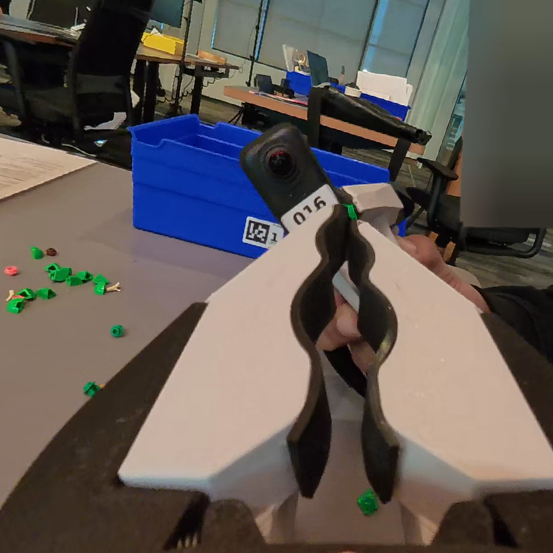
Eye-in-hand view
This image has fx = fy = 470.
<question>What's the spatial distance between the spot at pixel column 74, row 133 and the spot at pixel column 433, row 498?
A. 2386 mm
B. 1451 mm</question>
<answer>A</answer>
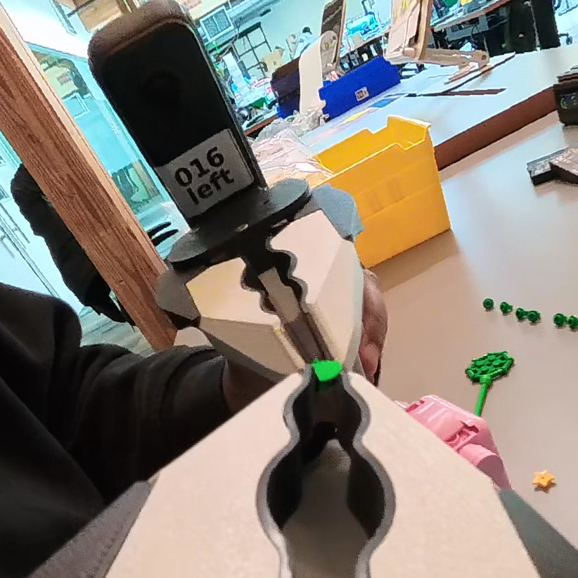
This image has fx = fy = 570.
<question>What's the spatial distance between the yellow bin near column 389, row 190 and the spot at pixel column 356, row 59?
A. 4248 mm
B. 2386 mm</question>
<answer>A</answer>
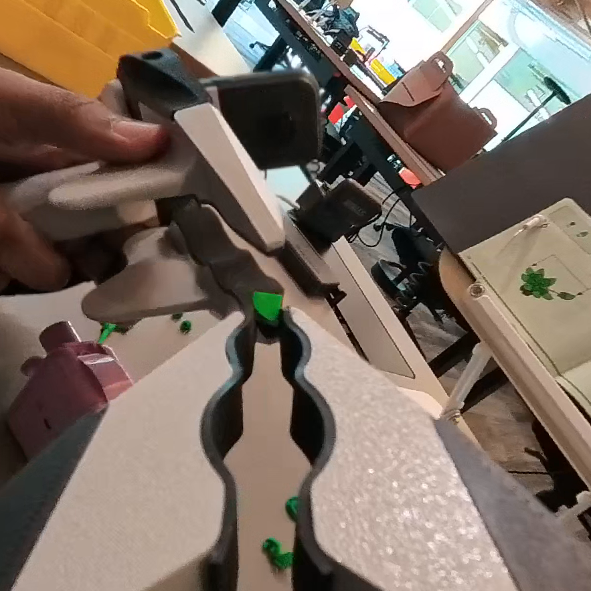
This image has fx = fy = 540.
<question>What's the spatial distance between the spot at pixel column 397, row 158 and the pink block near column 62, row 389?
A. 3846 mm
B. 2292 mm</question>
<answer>B</answer>
